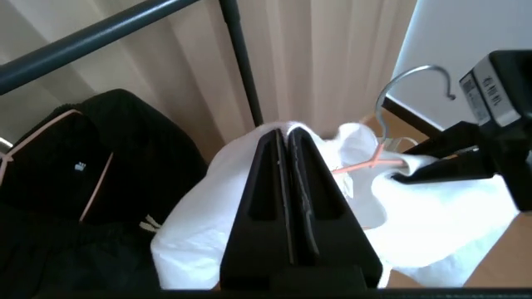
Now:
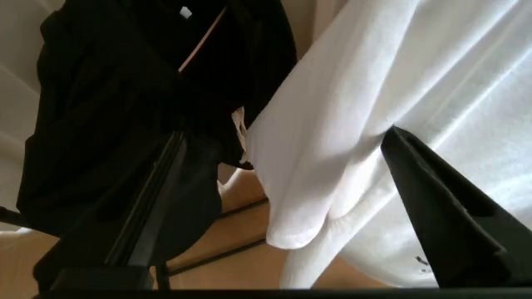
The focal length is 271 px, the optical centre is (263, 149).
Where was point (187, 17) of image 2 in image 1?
[82, 169]
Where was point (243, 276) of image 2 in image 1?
out of view
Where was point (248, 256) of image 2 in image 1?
out of view
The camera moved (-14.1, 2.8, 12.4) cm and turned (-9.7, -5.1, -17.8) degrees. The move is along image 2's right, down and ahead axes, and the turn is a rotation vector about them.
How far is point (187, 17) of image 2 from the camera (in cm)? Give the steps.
Same point in image 1: (82, 169)
Lens distortion: small
Corrected for the turn = (82, 169) rotated by (9.7, 5.1, 17.8) degrees = (121, 73)
Shift in x = 121 − 187 = -66 px
Pixels from centre = 121 − 263 = -142 px
Depth = (focal length × move right − pixels from centre × move ahead) / shift = (271 × (-14.1) − (-142) × 12.4) / (-66) = (-3821.1 − (-1760.8)) / (-66) = -2060.3 / (-66) = 31.2 cm
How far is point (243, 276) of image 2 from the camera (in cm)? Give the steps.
Same point in image 1: out of view, so can't triangulate
Depth ≈ 108.3 cm
